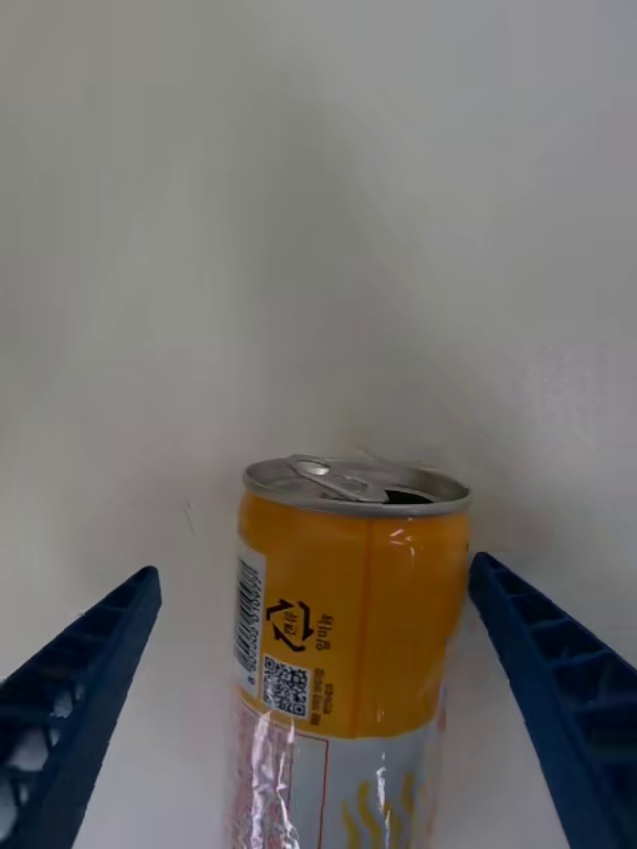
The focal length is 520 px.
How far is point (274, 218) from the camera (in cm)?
14.6
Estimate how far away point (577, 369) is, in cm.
13.1
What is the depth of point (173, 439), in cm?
15.9
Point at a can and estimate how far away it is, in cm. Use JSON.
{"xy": [348, 608], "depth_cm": 9.5}
